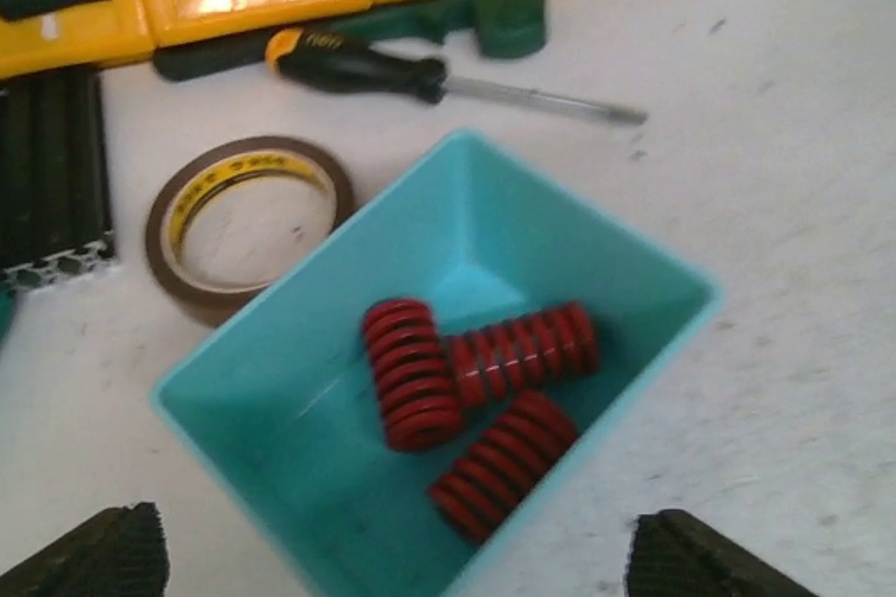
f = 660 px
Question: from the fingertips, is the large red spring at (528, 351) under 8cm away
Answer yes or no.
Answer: no

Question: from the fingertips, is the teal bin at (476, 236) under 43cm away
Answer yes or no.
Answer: yes

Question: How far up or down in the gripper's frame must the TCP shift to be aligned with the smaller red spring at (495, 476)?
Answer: down: 6.7cm

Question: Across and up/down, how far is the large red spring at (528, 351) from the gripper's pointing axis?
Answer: right: 4.4cm, down: 4.1cm

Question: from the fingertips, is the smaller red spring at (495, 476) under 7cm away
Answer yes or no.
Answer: no

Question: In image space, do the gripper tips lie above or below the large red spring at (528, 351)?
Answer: below

